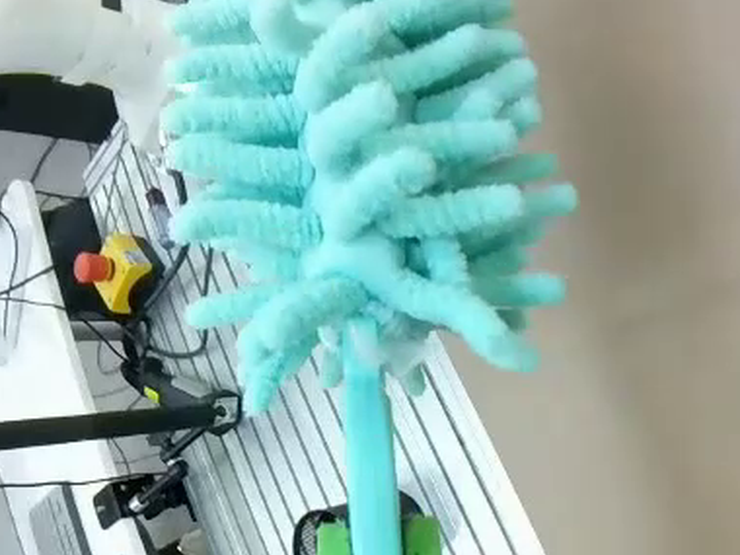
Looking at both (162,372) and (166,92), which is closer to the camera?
(166,92)

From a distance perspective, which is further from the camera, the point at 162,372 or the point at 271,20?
the point at 162,372

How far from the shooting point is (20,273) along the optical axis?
0.935 meters

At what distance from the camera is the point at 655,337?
36.9cm

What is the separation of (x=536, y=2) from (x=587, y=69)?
0.061 m

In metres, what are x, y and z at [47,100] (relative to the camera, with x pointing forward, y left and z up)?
(2.016, 1.006, 0.579)

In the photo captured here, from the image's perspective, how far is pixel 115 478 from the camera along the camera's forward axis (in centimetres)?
77.0

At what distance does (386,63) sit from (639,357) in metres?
0.309

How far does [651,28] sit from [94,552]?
0.822 metres

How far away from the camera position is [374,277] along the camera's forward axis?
0.369 feet

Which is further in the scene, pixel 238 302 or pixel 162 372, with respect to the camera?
pixel 162 372

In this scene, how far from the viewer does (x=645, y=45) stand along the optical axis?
0.379m

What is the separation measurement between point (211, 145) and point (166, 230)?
0.792 meters

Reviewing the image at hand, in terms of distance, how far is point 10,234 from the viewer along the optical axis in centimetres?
96.9

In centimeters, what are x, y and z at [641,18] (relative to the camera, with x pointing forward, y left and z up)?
(38.0, -16.0, 15.8)

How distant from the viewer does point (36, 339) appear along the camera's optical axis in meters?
0.897

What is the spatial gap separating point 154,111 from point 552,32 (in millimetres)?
516

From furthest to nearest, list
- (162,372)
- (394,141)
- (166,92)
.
(162,372) > (166,92) > (394,141)

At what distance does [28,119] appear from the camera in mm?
2010

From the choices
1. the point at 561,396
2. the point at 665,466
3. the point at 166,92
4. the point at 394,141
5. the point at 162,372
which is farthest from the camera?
the point at 162,372

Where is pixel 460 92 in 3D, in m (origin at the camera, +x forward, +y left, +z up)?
(0.119, -0.016, 0.032)

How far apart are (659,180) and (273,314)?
1.050ft

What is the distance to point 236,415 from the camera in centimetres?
79.2
